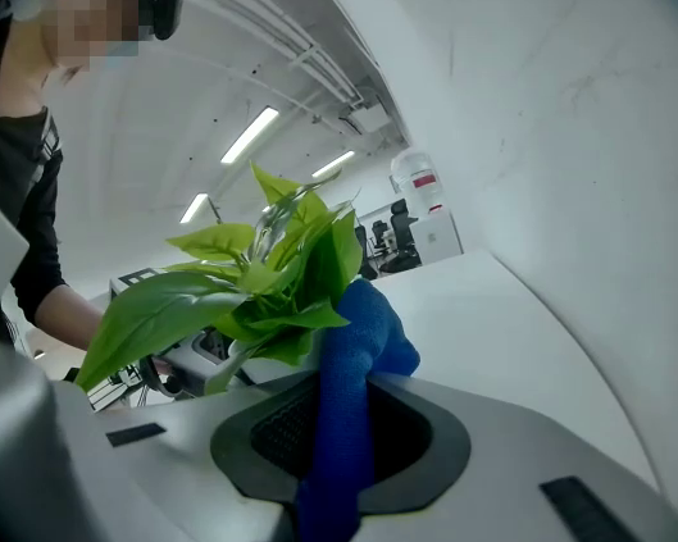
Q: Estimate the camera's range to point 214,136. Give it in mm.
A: 2726 millimeters
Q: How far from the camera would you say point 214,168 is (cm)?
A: 357.5 centimeters
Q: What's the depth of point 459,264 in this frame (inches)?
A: 15.6 inches
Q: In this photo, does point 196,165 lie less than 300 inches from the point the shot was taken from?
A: yep
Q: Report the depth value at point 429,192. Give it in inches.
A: 45.8 inches
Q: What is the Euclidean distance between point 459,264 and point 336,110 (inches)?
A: 154.4 inches
